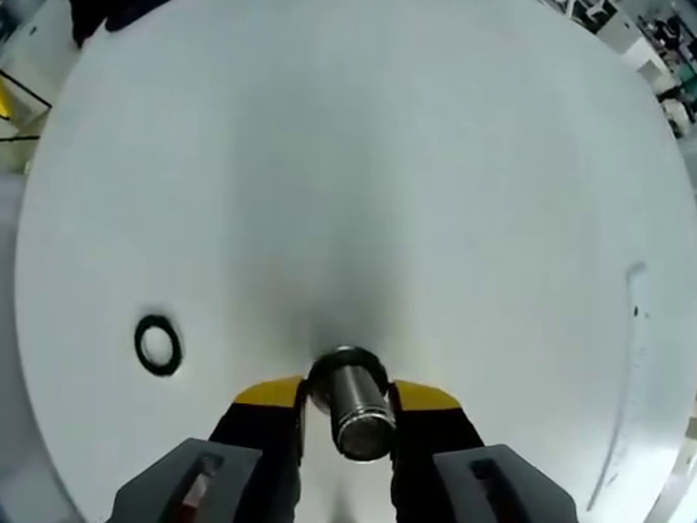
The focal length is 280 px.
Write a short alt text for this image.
Gripper holding a metal cylinder above a white tabletop.
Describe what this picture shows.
A gripper with black and yellow fingers holds a shiny metal cylindrical part with a dark ring over a white surface, where another black ring lies to the left.
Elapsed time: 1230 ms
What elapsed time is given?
1230 ms
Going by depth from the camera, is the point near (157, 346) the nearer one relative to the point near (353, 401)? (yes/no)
No.
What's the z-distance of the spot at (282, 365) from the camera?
128 mm.
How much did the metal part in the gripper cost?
The photo can't show its price.
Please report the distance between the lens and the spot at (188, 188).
135 mm.
